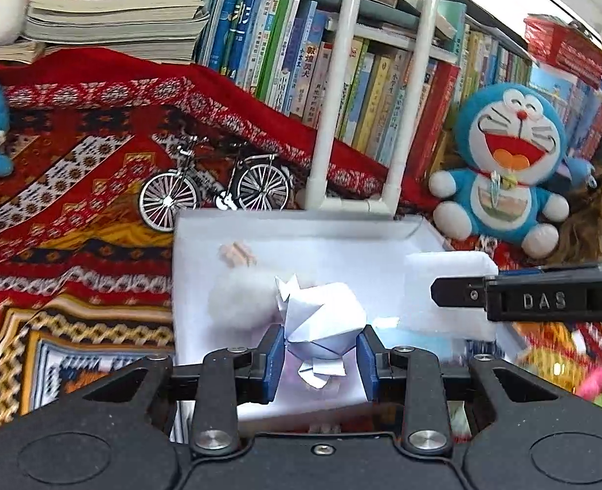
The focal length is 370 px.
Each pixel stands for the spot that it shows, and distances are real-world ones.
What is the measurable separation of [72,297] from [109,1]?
27.5 centimetres

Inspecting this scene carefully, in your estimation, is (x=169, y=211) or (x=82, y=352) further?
(x=169, y=211)

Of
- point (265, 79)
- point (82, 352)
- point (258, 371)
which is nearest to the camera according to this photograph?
point (258, 371)

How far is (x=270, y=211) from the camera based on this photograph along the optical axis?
0.383 meters

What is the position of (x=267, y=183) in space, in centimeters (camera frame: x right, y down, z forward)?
(-3.9, -7.1, 42.2)

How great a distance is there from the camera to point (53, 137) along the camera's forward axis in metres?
0.310

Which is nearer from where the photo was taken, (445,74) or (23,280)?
(23,280)

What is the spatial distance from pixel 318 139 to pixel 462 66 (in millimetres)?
302

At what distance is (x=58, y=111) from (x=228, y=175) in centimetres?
21.0

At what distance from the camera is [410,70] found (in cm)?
41.5

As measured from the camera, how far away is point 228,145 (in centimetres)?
41.4

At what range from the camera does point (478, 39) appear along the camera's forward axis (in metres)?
0.475

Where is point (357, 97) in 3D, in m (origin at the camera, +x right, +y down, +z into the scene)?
(0.078, -0.206, 0.481)

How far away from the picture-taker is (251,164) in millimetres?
417

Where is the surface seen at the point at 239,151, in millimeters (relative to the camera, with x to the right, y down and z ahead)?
(-72, -108, 409)

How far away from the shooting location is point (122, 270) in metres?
0.307

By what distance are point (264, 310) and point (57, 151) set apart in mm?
287

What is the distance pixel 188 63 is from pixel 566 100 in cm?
66.3

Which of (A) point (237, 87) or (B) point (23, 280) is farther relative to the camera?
(A) point (237, 87)

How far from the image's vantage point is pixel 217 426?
0.213ft

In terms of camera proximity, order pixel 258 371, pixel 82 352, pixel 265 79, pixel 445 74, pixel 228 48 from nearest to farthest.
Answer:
pixel 258 371, pixel 82 352, pixel 228 48, pixel 265 79, pixel 445 74

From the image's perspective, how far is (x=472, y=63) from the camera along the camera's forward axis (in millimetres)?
500

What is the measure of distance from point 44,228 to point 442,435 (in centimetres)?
40.6
